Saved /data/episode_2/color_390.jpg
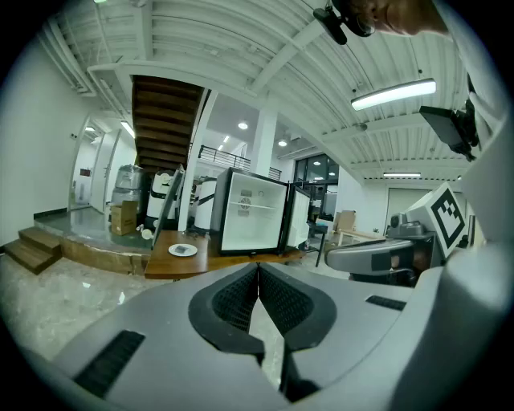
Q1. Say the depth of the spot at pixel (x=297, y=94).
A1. Approximately 1.88 m

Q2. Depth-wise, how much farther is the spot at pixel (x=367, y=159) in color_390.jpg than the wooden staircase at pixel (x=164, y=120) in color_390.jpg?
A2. Approximately 1.46 m

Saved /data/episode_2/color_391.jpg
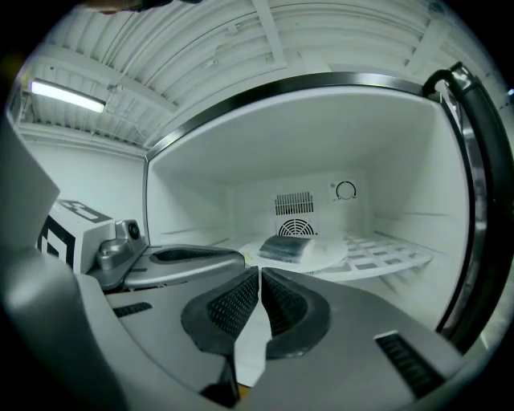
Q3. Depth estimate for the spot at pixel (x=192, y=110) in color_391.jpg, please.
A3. Approximately 1.74 m

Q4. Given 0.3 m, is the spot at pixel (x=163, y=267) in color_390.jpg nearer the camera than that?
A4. No

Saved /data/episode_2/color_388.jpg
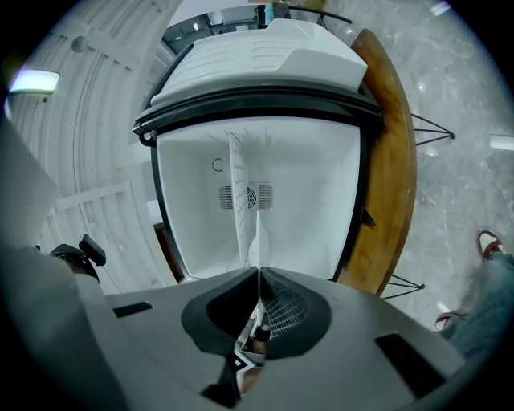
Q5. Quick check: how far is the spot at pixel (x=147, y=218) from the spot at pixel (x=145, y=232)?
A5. Approximately 0.27 m

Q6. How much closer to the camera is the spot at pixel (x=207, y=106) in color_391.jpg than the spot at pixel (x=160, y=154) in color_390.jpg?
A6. 1.06 m

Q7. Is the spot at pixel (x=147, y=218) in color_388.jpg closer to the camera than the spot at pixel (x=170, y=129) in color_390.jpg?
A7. Yes

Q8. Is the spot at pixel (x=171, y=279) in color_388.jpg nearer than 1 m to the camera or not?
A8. No

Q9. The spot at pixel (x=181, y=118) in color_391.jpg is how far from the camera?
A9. Approximately 1.88 m

